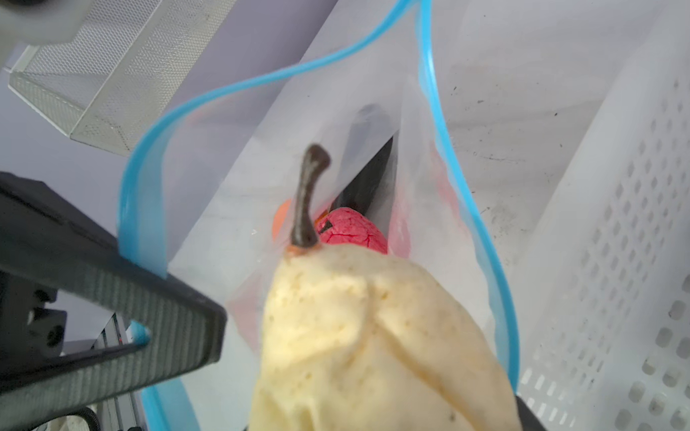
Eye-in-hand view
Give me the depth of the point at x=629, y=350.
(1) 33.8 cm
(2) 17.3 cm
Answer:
(2)
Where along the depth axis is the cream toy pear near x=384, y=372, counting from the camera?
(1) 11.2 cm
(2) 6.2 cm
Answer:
(2)
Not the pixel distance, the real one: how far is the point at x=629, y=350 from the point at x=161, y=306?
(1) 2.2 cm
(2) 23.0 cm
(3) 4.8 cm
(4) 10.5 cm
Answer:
(2)
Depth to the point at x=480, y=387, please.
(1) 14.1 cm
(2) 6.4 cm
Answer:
(2)
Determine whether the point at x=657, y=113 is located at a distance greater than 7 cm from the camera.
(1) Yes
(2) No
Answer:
(1)
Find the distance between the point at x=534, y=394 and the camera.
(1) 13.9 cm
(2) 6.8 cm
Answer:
(1)
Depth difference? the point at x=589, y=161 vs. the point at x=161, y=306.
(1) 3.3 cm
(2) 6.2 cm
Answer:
(1)
